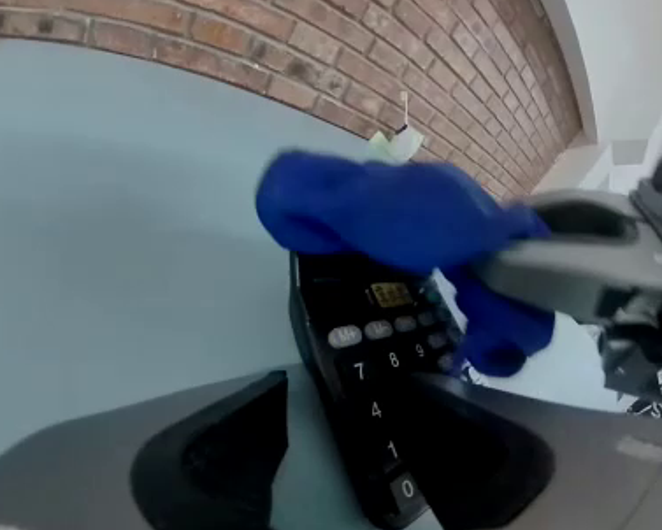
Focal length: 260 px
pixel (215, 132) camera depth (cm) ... 28
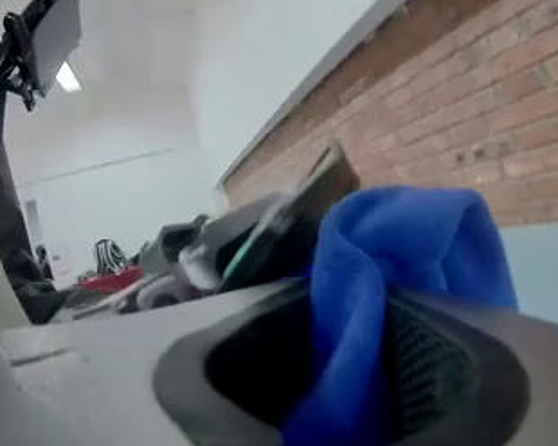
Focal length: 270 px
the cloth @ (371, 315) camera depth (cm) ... 10
